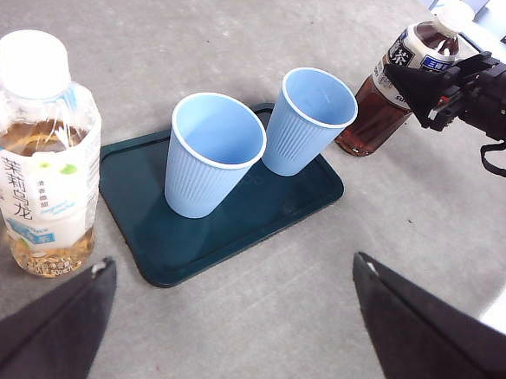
Input: If the robot pushed the dark tea bottle at x=426, y=46 sideways toward the white cap at x=32, y=58, would it push to the left or right, as seen by the camera?
Output: left
Input: Would you disagree or agree with calling it a mistake to say the dark tea bottle at x=426, y=46 is right of the gripper from the camera's view?
Output: disagree
Input: Which wording, farther from or closer to, turns 'the dark tea bottle at x=426, y=46 is ___ the lens than the white cap at x=32, y=58' into an incorrect statement?
Output: closer to
